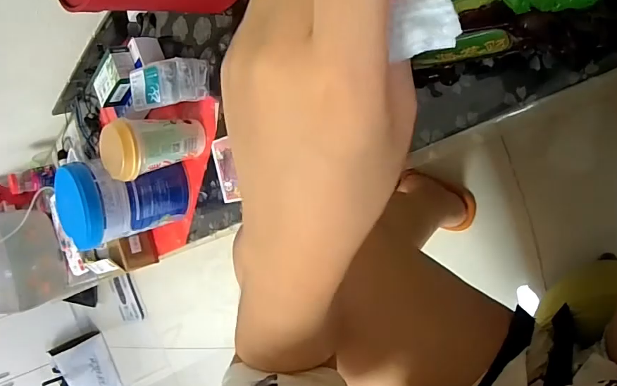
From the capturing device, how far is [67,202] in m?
0.539

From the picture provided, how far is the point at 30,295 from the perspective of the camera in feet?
3.662

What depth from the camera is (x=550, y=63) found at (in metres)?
0.312

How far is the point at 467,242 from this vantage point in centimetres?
75.1

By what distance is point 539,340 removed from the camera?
43.6 centimetres

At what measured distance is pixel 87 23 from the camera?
0.648 metres

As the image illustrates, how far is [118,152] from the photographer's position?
1.608ft

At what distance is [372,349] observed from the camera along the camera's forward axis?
401mm
